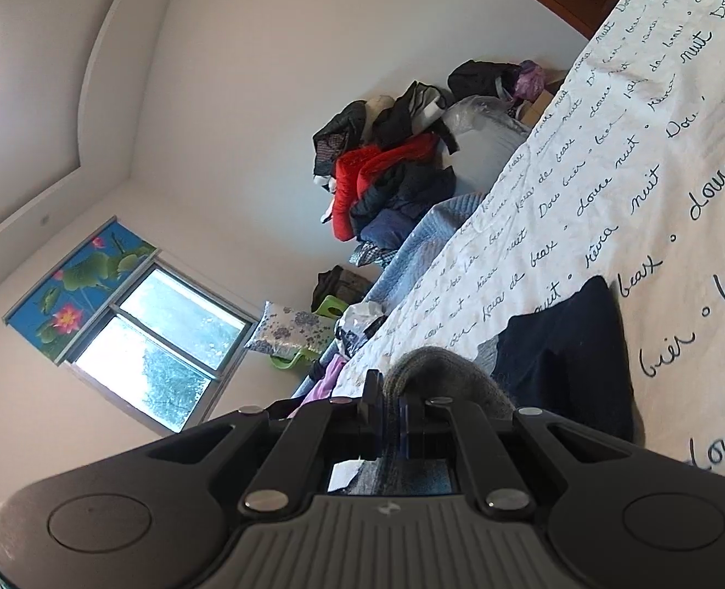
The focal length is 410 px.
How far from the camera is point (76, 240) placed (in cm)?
255.4

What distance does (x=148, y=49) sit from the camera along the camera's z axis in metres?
2.29

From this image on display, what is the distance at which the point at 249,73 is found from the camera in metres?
2.33

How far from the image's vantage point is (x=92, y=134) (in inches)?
91.91

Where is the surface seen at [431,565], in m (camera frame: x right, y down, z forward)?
(0.008, 0.034, 0.043)

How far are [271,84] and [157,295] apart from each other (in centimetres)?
166.0

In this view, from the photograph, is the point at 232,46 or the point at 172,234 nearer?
the point at 232,46

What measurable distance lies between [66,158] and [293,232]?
6.133 feet

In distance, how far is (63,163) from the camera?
2.27 meters

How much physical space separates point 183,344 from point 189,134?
1.53m

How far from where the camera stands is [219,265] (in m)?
3.07

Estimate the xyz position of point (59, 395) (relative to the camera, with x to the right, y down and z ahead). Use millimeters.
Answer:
(-1805, 606, 1888)

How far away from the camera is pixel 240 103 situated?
247.3 centimetres

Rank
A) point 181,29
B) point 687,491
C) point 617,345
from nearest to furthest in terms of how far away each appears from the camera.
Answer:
1. point 687,491
2. point 617,345
3. point 181,29

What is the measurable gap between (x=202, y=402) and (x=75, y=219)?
181.9 centimetres

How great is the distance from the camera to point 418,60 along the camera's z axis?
2065 millimetres

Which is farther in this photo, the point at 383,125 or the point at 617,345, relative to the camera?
the point at 383,125
